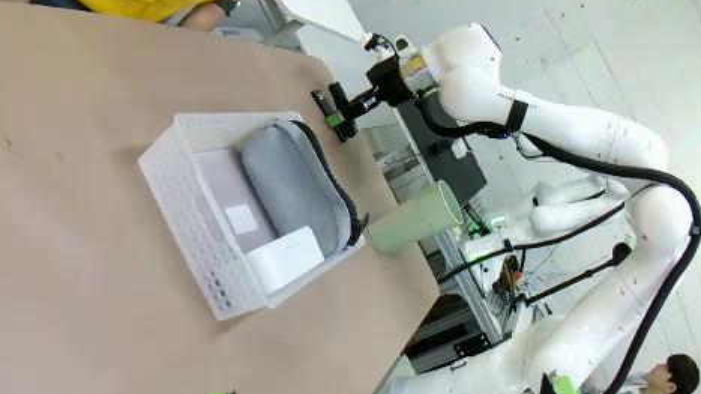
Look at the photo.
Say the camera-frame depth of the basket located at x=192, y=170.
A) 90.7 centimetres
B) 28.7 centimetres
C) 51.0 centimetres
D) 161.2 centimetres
C
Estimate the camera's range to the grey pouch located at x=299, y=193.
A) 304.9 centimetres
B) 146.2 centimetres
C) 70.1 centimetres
C
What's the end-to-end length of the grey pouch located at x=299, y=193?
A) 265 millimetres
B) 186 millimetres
B
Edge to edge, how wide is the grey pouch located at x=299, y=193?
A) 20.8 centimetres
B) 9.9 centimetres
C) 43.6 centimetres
B
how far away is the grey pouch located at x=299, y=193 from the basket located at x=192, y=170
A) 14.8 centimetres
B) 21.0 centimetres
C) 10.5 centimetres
B
